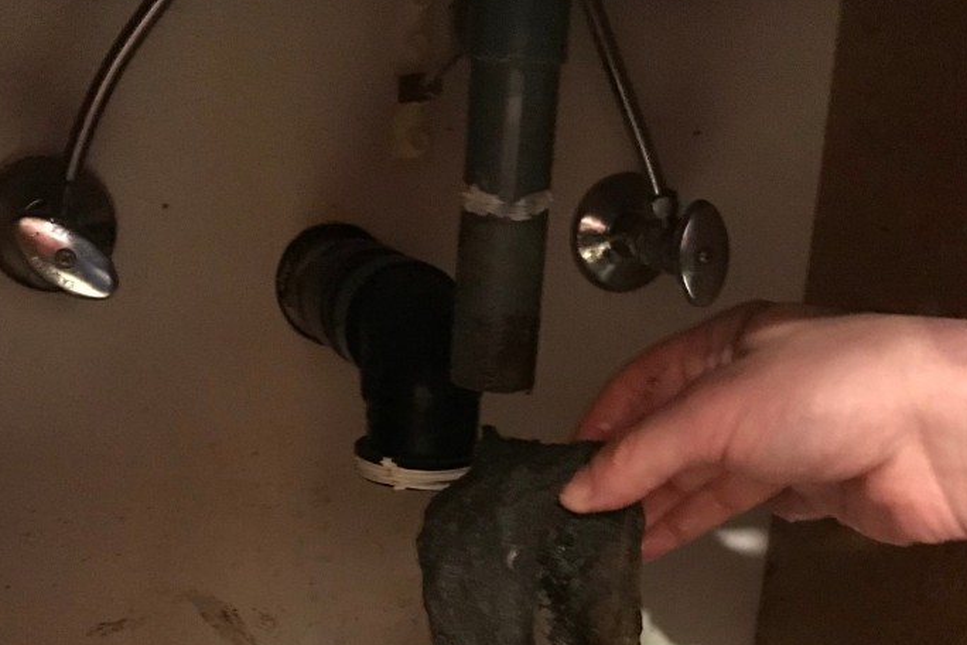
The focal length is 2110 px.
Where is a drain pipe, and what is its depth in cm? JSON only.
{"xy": [383, 348], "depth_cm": 83.8}
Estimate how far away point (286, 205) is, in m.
0.965
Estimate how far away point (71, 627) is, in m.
1.020
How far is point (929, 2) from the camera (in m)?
0.963
